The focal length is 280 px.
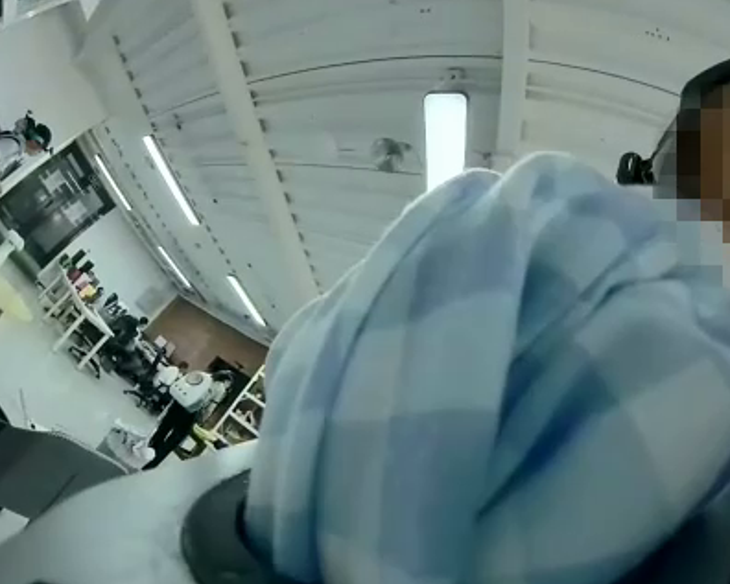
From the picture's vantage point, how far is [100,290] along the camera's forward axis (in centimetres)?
400.3

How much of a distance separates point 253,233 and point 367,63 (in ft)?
8.764

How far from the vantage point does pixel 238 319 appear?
523.2 cm

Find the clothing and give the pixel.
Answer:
[539, 433]

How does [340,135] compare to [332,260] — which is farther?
[332,260]

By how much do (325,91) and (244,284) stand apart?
411.6cm

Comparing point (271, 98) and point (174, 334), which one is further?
point (174, 334)

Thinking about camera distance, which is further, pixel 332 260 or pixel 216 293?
pixel 216 293

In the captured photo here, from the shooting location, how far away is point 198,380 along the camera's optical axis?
2.648m

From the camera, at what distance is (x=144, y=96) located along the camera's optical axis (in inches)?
98.58

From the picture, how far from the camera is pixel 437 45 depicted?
1.200 m

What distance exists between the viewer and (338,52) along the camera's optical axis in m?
1.460

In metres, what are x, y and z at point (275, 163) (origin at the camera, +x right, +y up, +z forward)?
(-0.849, 1.245, 2.450)

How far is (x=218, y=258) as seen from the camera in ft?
15.083

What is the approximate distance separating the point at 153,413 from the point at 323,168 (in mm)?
5605

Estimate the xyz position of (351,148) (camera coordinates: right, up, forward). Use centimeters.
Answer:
(-9.8, 109.4, 197.1)

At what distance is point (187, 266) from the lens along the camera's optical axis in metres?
5.017

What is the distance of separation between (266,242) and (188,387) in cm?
204.2
